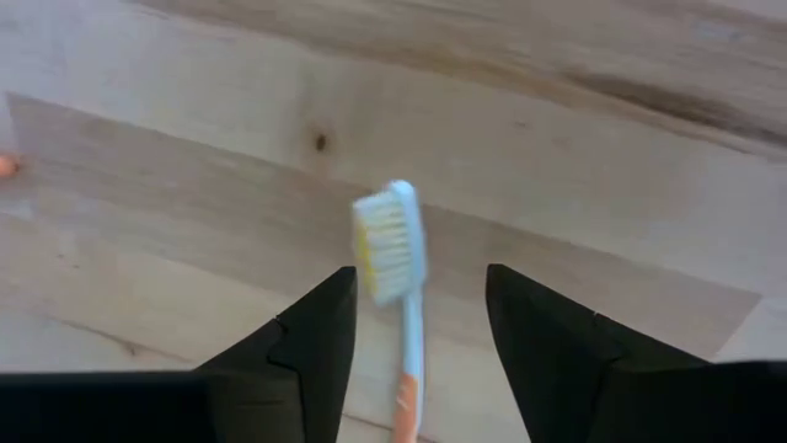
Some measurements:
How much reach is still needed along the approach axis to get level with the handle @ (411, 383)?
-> 10 mm
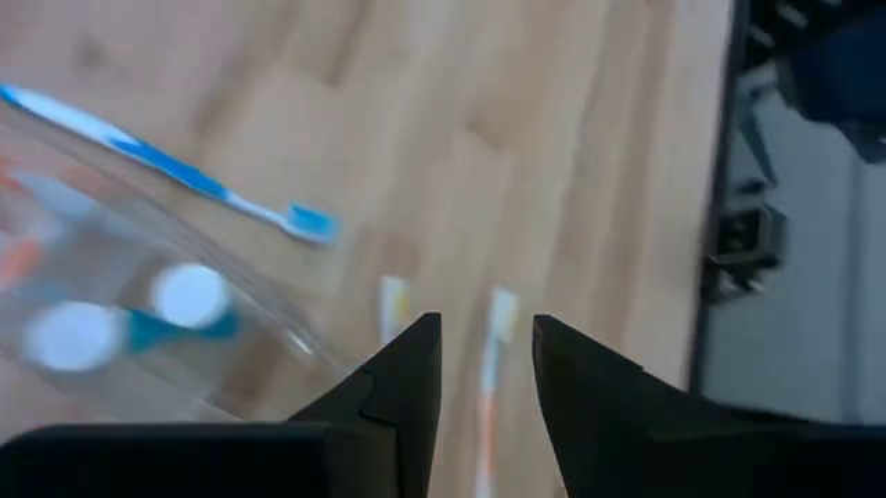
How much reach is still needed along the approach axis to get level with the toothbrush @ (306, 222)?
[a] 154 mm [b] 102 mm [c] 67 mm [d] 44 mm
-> a
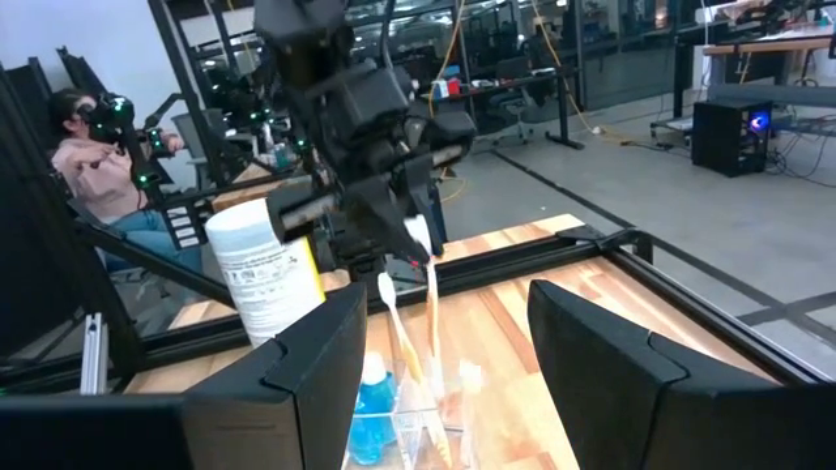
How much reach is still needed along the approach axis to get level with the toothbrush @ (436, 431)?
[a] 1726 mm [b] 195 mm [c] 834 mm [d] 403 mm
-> b
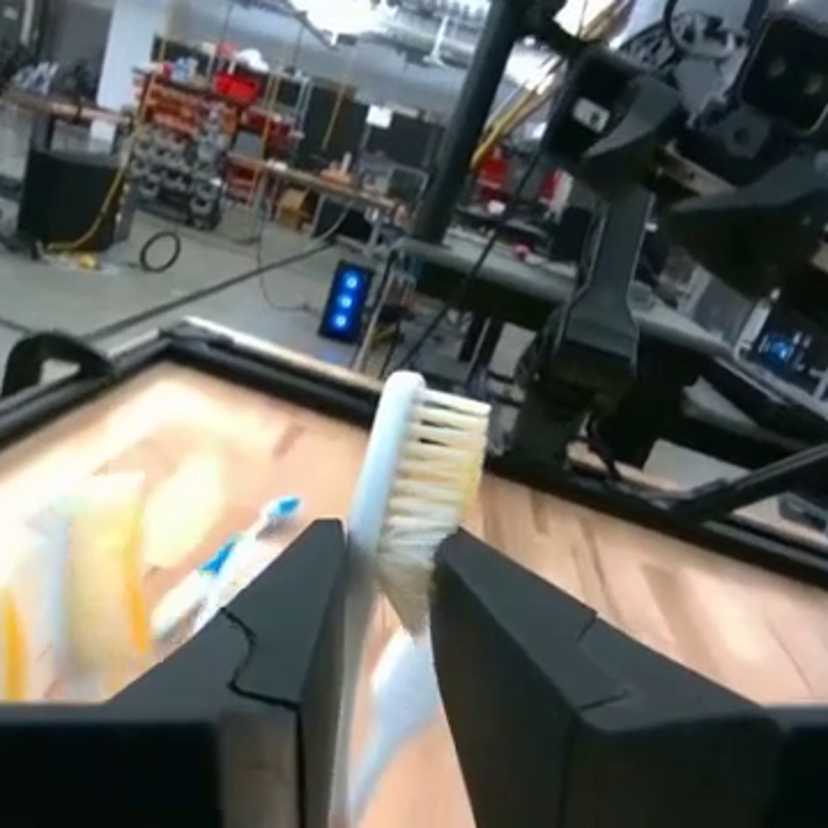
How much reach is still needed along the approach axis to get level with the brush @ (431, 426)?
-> 11 mm
